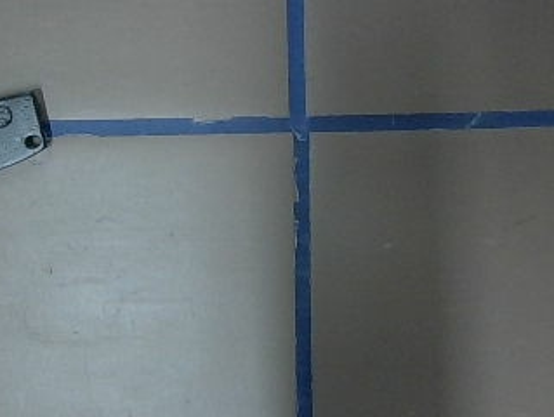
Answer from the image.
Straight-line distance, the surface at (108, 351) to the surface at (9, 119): 15.2 centimetres.
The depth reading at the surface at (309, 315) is 49.4 centimetres.
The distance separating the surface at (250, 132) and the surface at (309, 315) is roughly 11.6 centimetres.
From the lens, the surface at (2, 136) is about 46.2 centimetres away.
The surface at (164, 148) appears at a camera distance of 47.7 centimetres.
